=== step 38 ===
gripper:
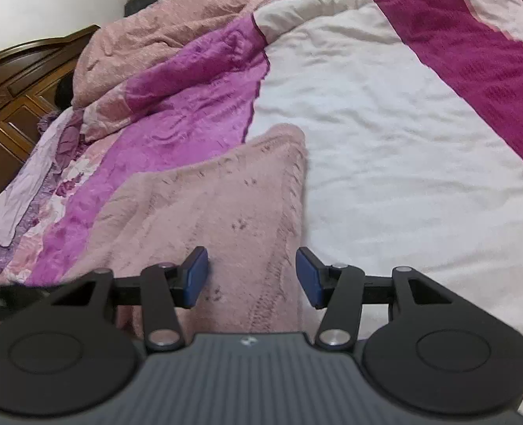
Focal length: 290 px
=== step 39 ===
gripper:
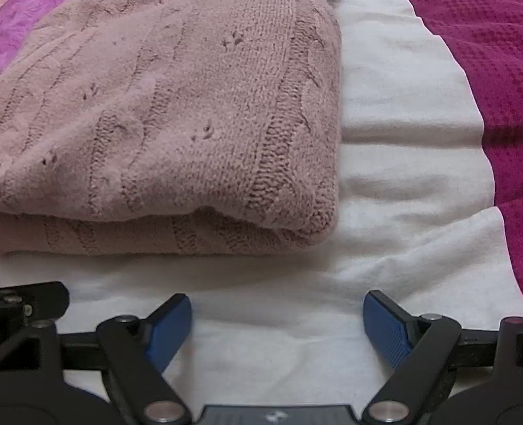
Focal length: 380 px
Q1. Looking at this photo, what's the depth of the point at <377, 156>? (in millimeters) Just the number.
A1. 169

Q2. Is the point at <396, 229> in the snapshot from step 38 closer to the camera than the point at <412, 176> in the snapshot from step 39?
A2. Nope

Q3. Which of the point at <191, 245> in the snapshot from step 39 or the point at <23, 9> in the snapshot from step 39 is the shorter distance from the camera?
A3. point at <191, 245> in the snapshot from step 39

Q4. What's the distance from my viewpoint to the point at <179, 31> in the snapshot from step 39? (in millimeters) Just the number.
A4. 171

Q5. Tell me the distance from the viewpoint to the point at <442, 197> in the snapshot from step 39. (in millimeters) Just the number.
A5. 155

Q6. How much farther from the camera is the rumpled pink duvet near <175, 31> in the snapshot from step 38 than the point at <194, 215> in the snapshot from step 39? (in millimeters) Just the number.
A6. 616

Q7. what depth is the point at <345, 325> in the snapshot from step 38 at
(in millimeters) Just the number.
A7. 65

